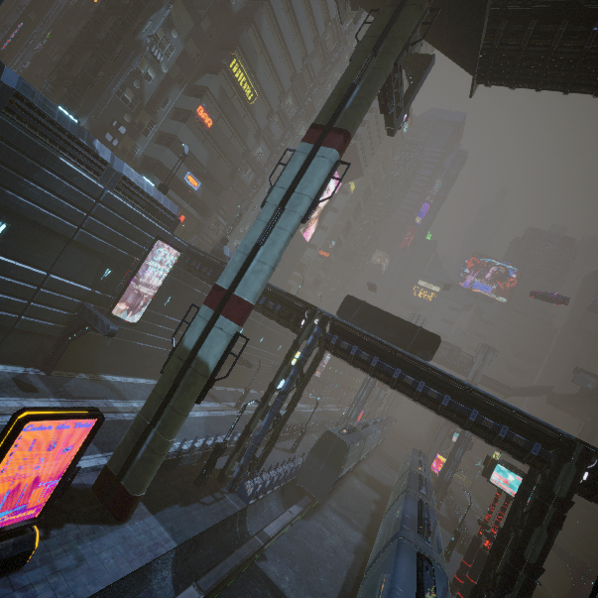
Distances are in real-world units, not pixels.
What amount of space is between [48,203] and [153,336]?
12889mm

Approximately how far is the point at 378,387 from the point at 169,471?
186 ft

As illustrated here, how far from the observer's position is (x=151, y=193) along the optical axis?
21.9m

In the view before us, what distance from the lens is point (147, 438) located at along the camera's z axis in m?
13.1

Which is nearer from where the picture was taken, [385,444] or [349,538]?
[349,538]

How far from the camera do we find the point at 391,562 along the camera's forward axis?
13.6 metres

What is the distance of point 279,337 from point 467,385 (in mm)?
32382

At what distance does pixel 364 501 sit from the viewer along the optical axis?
32.4 meters

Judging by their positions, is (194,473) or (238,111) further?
(238,111)

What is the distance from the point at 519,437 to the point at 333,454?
43.8 ft

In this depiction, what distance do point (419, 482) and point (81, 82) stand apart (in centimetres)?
4176

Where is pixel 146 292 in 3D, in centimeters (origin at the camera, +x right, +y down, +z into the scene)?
(-1189, -54, 2444)

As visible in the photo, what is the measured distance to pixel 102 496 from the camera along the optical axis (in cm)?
1300

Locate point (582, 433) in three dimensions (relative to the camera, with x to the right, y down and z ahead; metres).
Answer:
(44.23, 21.06, 50.49)

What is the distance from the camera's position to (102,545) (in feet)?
37.2

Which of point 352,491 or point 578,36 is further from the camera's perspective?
point 352,491

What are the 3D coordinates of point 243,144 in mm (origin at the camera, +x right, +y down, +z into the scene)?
(-6877, -19032, 38820)

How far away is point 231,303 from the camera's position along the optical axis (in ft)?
45.0

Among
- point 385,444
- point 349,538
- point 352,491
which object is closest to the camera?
point 349,538

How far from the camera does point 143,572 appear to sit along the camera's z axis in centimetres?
1152

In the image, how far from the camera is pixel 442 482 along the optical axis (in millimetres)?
40041

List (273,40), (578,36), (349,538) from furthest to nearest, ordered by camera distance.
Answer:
(273,40), (349,538), (578,36)

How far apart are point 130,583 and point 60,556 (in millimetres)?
2533
